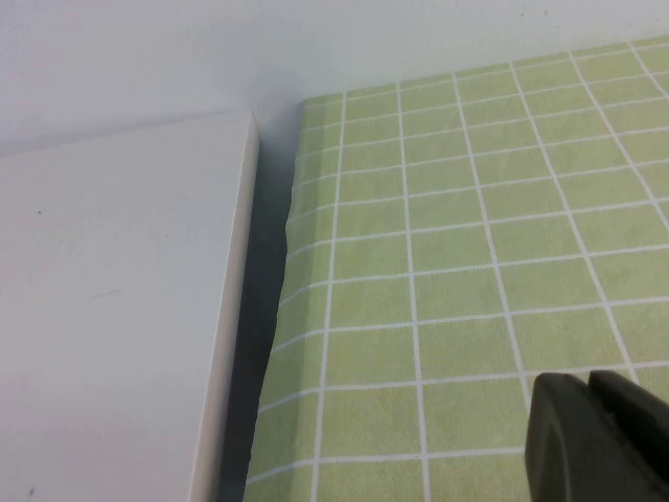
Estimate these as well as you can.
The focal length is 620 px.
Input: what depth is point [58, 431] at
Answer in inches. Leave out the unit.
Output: 12.6
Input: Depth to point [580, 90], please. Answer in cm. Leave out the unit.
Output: 47.1
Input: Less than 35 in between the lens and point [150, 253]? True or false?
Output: true
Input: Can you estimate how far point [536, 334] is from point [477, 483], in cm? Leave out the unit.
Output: 8.6
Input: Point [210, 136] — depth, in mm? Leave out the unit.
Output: 533
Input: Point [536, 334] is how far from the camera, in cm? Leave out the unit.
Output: 30.9
